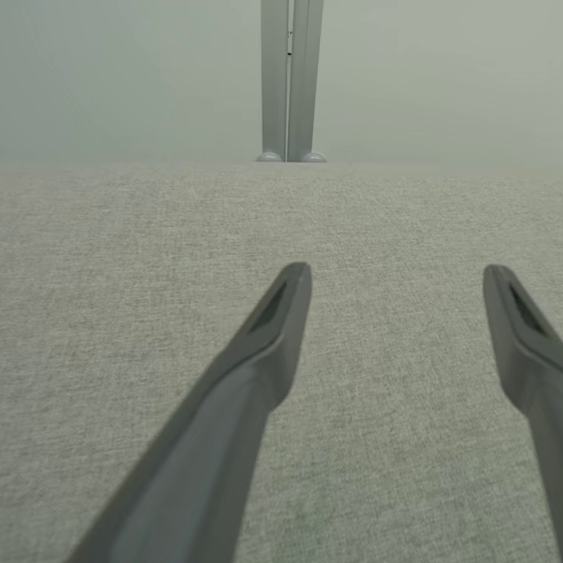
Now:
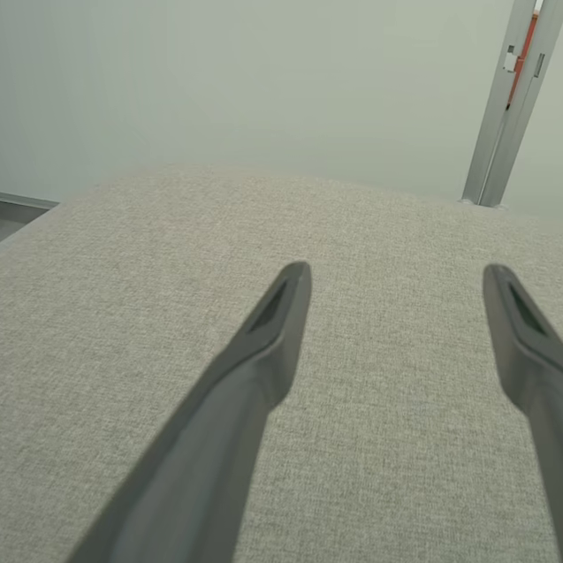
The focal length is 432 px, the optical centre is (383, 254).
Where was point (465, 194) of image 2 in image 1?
[266, 147]
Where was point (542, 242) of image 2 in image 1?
[330, 204]
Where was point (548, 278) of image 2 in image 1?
[333, 263]
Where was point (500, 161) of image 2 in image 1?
[299, 100]
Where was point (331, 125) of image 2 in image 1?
[53, 81]
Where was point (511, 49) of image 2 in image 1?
out of view
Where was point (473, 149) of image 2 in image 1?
[261, 90]
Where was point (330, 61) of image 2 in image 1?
out of view
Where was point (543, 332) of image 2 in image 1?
on the gripper
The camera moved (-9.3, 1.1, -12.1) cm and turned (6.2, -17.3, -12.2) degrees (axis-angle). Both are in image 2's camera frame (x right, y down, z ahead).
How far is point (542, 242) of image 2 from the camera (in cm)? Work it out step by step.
Same point in image 1: (330, 204)
Lens distortion: small
Without the rotation = (330, 204) rotated by (-6.2, 17.3, 12.2) degrees = (467, 255)
Shift in x = 467 - 542 = -75 px
Pixels from centre = 467 - 383 = 84 px
Depth = (focal length * move right - pixels from centre * move ahead) / shift = (432 * (-9.3) - 84 * (-12.1)) / (-75) = (-4017.6 - (-1016.4)) / (-75) = -3001.2 / (-75) = 40.0 cm
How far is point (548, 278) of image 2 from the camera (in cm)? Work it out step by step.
Same point in image 1: (333, 263)
Lens distortion: small
Without the rotation = (333, 263) rotated by (-6.2, 17.3, 12.2) degrees = (458, 313)
Shift in x = 458 - 548 = -90 px
Pixels from centre = 458 - 383 = 75 px
Depth = (focal length * move right - pixels from centre * move ahead) / shift = (432 * (-9.3) - 75 * (-12.1)) / (-90) = (-4017.6 - (-907.5)) / (-90) = -3110.1 / (-90) = 34.6 cm
